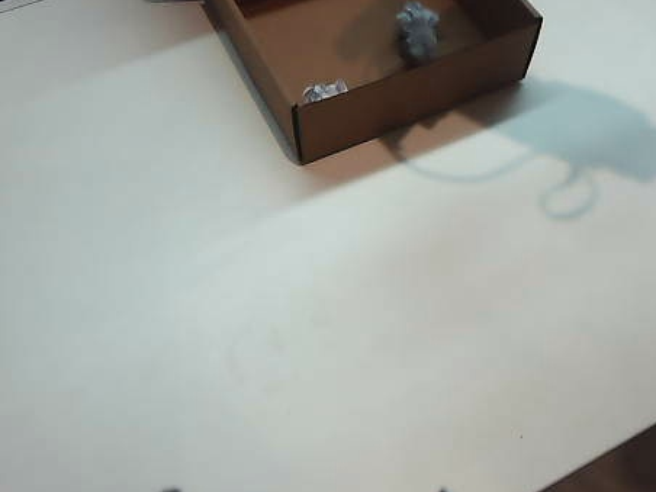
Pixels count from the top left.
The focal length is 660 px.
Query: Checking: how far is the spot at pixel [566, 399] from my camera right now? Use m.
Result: The depth is 0.401 m.
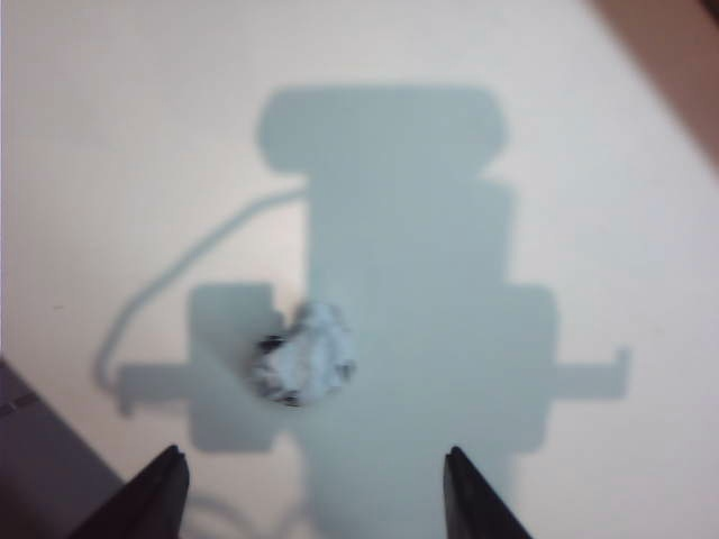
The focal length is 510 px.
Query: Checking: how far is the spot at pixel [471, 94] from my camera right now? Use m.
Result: The depth is 0.179 m.
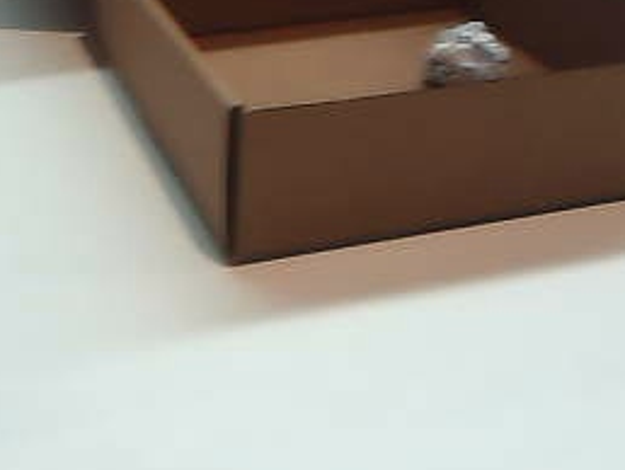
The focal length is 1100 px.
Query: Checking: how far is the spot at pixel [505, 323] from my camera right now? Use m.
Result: The depth is 0.380 m.
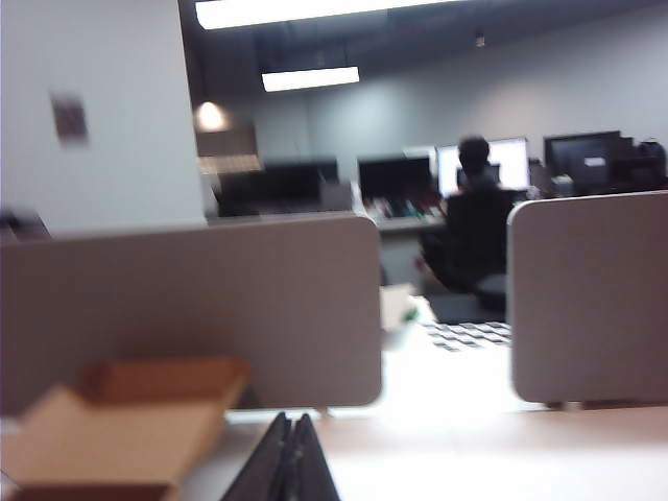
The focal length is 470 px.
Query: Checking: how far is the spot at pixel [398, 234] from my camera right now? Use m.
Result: The depth is 3.844 m.
